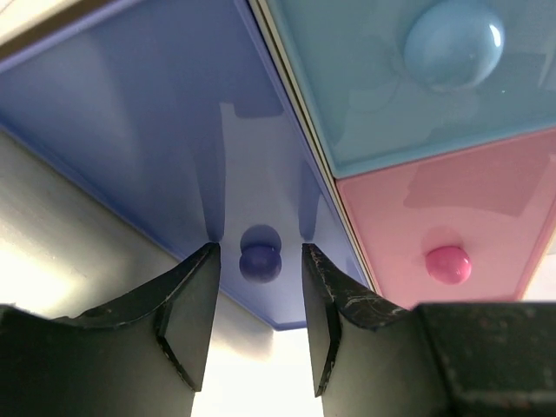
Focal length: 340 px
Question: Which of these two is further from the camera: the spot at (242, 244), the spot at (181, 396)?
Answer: the spot at (242, 244)

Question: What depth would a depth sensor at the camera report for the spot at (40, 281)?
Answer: 9.8 cm

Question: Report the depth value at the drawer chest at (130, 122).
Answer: 9.6 cm

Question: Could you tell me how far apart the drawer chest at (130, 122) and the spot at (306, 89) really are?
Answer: 5.0 cm

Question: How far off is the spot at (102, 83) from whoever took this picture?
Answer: 8.5 cm

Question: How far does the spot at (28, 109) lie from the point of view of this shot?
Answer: 9.1 cm

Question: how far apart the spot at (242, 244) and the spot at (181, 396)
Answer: 6.9 cm

